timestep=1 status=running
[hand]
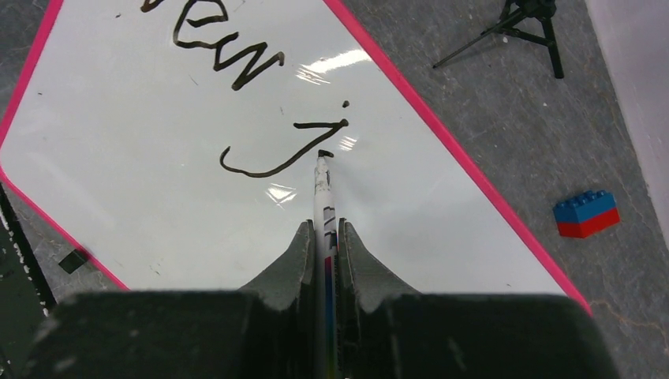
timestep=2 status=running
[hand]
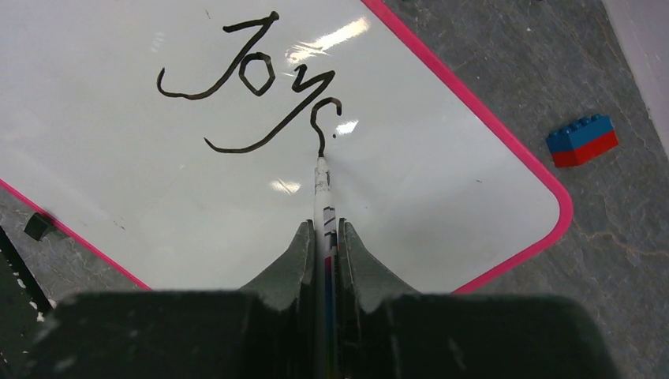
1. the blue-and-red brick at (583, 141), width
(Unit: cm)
4.9
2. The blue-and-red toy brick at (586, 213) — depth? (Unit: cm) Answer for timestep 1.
41.2
